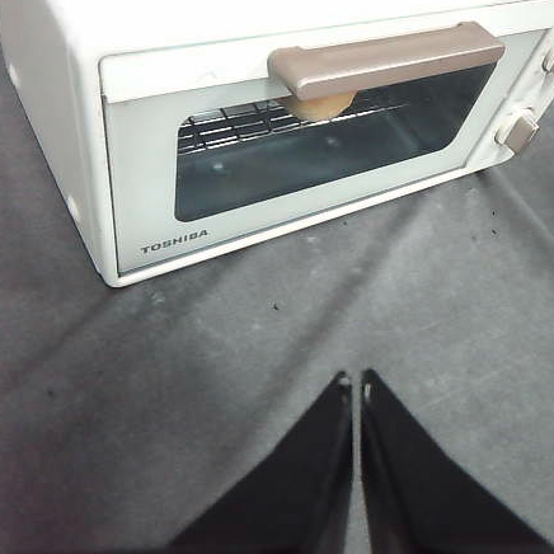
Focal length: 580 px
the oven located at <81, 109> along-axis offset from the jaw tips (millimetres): 133
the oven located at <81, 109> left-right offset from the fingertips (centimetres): left by 11.5
